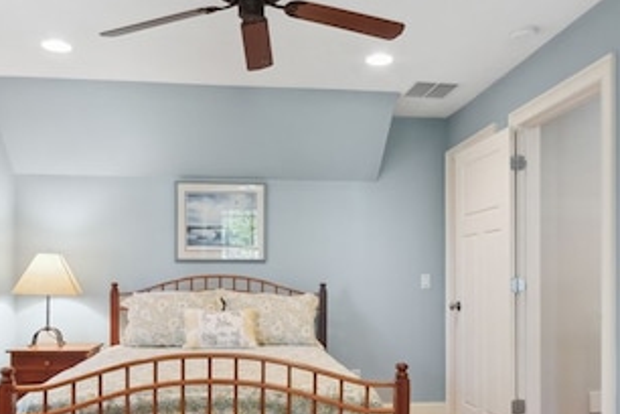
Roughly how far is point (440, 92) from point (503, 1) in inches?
52.0

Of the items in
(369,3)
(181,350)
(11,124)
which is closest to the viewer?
(369,3)

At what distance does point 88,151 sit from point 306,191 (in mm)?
1727

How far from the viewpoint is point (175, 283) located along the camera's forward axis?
439cm

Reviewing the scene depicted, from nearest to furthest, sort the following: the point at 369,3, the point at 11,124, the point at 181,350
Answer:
the point at 369,3 → the point at 181,350 → the point at 11,124

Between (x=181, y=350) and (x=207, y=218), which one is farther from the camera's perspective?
(x=207, y=218)

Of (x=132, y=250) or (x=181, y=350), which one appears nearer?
(x=181, y=350)

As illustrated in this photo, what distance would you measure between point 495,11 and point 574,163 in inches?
55.8

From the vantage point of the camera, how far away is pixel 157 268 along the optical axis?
4.43m

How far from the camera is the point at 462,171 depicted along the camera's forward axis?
439cm

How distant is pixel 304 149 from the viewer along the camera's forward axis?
4.41 m

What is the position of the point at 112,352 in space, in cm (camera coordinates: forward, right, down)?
(348, -128, 95)

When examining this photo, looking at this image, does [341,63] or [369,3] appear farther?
[341,63]

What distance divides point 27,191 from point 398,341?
3232 mm

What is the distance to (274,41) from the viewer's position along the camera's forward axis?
10.8 ft

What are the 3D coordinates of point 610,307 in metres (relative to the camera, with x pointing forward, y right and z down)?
(2.58, 1.44, 0.49)

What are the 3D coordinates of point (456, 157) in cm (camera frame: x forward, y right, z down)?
(451, 118, -37)

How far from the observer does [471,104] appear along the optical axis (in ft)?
14.4

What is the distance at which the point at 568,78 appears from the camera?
3102 mm

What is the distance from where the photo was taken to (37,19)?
3.07 meters

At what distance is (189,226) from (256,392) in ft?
7.89

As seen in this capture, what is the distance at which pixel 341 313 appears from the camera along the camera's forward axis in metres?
4.52

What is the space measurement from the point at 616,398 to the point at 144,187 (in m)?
3.60
